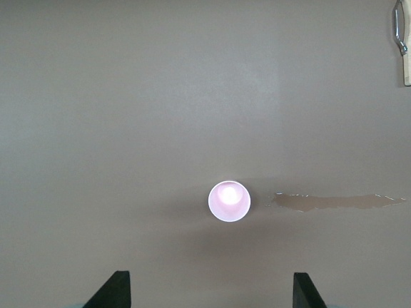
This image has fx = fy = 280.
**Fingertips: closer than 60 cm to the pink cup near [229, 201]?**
Yes.

